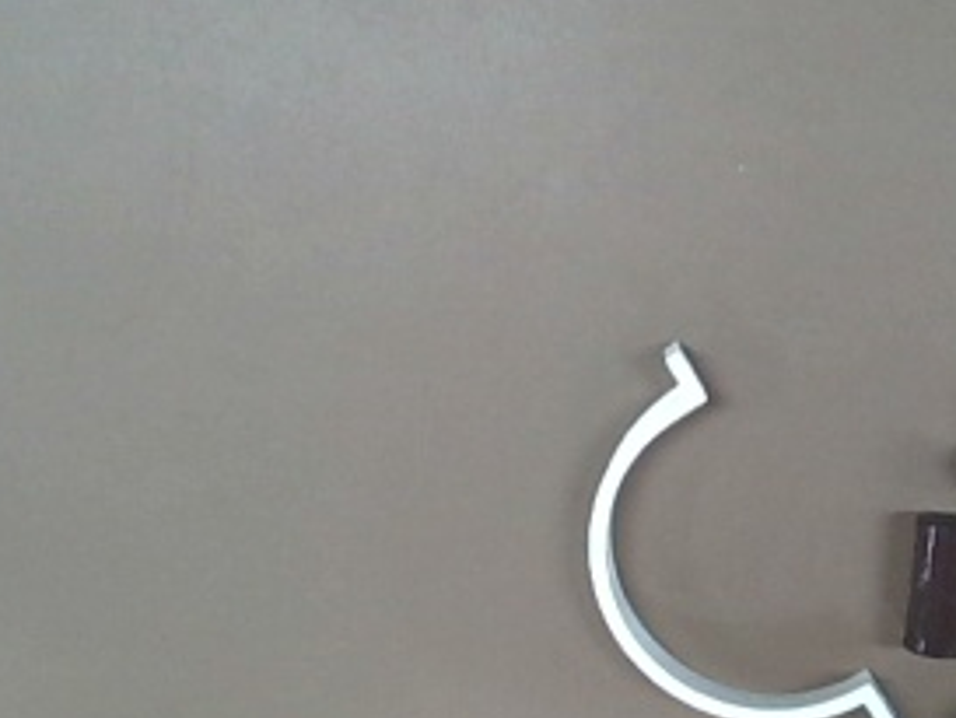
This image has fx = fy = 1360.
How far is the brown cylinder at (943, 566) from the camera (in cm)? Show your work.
True span ~ 6.4 cm
Edge pixels: (935, 657), (949, 515)
Apparent span = sqrt((949 - 935)**2 + (657 - 515)**2) = 143 px
Distance = focal length * true span / apparent span = 1360 * 6.4 / 143 = 60.9 cm
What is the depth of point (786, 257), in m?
0.603
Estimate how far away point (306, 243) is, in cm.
62.0
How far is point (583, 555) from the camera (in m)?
0.633
